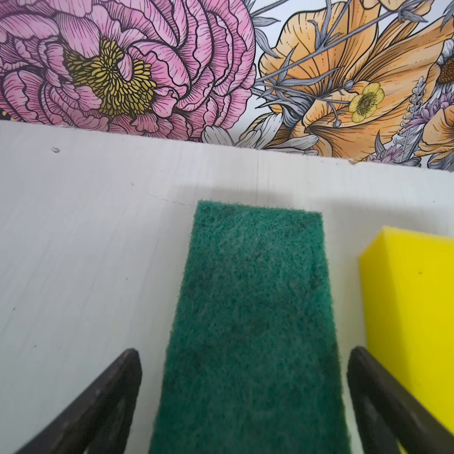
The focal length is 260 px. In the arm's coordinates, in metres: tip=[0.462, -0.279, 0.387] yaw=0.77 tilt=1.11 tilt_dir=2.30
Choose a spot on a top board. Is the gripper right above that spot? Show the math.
Top board: at (28, 256)
Spot straight below the gripper: (243, 367)
Gap right in the image ≈ -0.113 m
Gap up in the image ≈ 0.052 m
Image right, in the arm's axes = (cos(yaw), sin(yaw)) = (cos(0.77), sin(0.77)) = (0.718, 0.696)
Image up, in the arm's axes = (-sin(yaw), cos(yaw)) = (-0.696, 0.718)
Move = gap right × image right + gap up × image up = -0.113 × (0.718, 0.696) + 0.052 × (-0.696, 0.718) = (-0.117, -0.041) m
Target = tip + move = (0.462, -0.279) + (-0.117, -0.041) = (0.345, -0.320) m
Length of the move = √((-0.117)² + (-0.041)²) = 0.124 m
Lined up (within 0.02 m)? 0.124 ≥ 0.02, so no
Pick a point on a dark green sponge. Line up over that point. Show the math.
Dark green sponge: at (254, 294)
Spot straight below the gripper: (243, 367)
Gap right in the image ≈ 0.005 m
Gap up in the image ≈ 0.028 m
Image right, in the arm's axes = (cos(yaw), sin(yaw)) = (cos(0.77), sin(0.77)) = (0.718, 0.696)
Image up, in the arm's axes = (-sin(yaw), cos(yaw)) = (-0.696, 0.718)
Move = gap right × image right + gap up × image up = 0.005 × (0.718, 0.696) + 0.028 × (-0.696, 0.718) = (-0.016, 0.024) m
Target = tip + move = (0.462, -0.279) + (-0.016, 0.024) = (0.446, -0.255) m
Length of the move = √((-0.016)² + 0.024²) = 0.029 m
Lined up before moving (within 0.02 m)? 0.029 ≥ 0.02, so no
